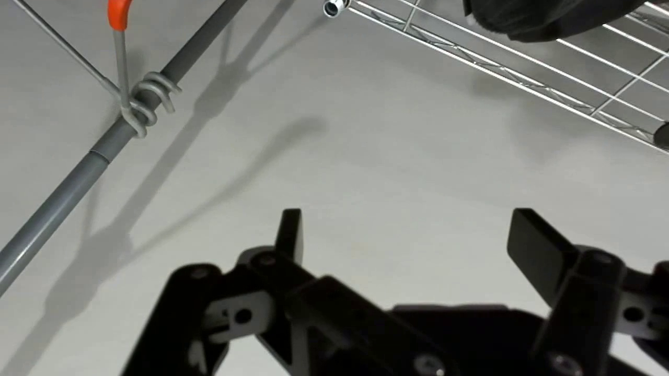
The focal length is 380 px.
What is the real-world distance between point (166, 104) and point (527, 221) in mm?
551

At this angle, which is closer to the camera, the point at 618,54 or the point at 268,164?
the point at 268,164

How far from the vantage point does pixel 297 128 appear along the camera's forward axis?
0.747m

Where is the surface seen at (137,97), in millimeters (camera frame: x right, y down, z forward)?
(-283, -130, 545)

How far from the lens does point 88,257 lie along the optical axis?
569 millimetres

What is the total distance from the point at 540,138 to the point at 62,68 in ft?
3.259

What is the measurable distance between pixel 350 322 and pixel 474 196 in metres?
0.670

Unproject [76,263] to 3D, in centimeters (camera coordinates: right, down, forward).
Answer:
(-38.1, 10.9, 56.1)

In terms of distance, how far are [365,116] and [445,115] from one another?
0.570ft

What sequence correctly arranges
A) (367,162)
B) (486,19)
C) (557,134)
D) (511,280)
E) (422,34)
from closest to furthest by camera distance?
(486,19), (422,34), (511,280), (367,162), (557,134)

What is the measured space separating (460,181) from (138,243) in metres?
0.561

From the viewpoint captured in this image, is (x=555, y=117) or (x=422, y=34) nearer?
(x=422, y=34)

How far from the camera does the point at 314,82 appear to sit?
0.824 metres

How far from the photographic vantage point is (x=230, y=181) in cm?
66.5

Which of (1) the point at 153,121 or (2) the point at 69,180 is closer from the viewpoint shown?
(2) the point at 69,180

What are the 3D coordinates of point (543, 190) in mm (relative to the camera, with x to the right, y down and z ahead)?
(394, 2, 732)

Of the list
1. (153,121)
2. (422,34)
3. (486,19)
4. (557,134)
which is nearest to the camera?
(486,19)

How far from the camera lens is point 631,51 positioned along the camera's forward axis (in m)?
0.849

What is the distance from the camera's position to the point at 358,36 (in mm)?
932

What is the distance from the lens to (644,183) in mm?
776

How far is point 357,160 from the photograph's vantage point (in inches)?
28.37

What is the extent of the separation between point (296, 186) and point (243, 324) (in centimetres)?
56.1

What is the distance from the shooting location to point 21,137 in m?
0.674
